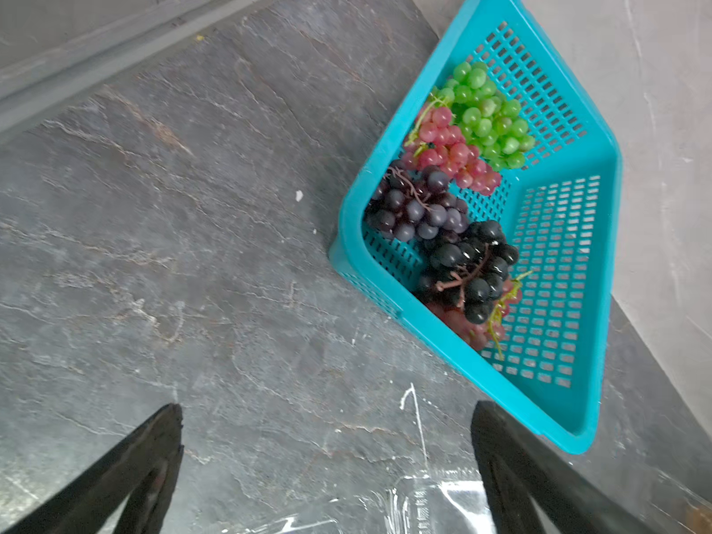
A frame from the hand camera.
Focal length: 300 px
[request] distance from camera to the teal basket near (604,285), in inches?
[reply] The teal basket near (604,285) sits about 12.0 inches away.
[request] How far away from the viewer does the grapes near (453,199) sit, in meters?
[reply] Maybe 0.277 meters.
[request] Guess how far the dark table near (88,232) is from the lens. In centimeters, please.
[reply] Looks like 18.3 centimeters.
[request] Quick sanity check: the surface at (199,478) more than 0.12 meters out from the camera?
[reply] yes
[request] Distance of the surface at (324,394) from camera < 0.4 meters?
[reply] yes
